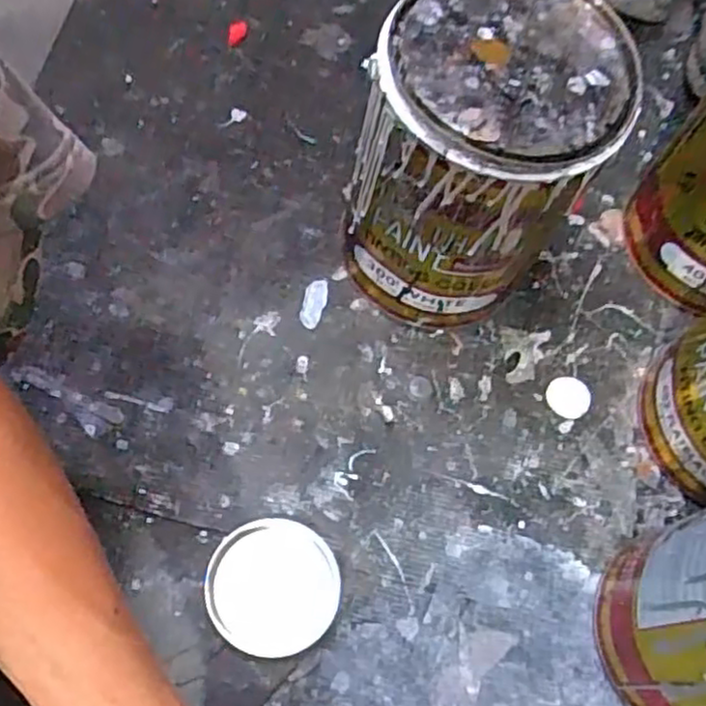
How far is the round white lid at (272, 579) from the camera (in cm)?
50.9
